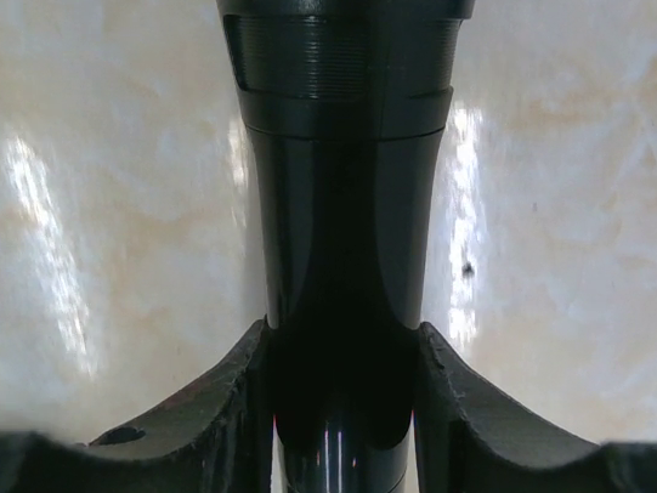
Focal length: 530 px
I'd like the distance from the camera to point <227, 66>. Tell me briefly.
Around 12.8 centimetres.

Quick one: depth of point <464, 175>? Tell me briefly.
Close to 13.7 centimetres.

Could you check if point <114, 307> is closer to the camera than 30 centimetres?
yes

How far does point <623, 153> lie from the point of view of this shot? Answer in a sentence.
I'd say 13.4 centimetres.

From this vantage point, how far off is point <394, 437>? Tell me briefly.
Estimated at 12.3 centimetres.

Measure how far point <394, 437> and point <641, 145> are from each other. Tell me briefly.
About 9.9 centimetres apart.

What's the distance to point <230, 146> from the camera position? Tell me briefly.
13.6 centimetres from the camera.

